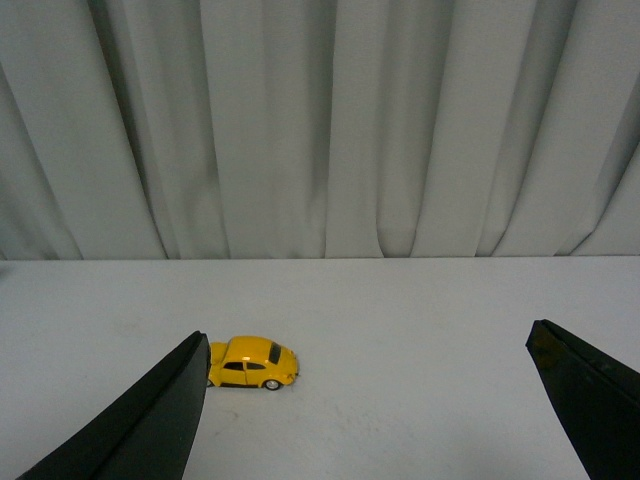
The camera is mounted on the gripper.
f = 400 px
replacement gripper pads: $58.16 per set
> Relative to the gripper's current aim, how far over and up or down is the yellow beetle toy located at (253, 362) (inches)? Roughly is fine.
The sideways and vertical offset from the gripper's axis to the yellow beetle toy located at (253, 362) is 3 inches left and 9 inches down.
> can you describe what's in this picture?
a small yellow toy car sits on a plain white table in front of a pale grey curtain, with two dark gripper fingers poking in from the sides.
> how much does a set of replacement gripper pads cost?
$58.16 per set
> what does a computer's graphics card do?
it handles drawing the images that get shown on the screen.
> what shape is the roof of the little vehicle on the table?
rounded, like a dome
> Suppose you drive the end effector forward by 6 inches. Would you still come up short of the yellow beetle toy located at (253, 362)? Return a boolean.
True
